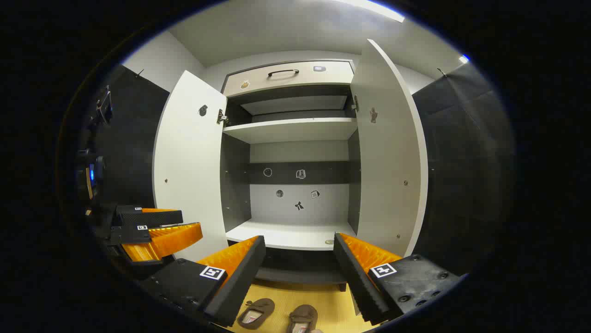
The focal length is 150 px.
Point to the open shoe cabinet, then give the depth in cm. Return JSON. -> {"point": [295, 132], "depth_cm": 54.8}
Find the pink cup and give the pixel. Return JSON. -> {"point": null}
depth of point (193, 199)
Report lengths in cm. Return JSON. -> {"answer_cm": 34.0}
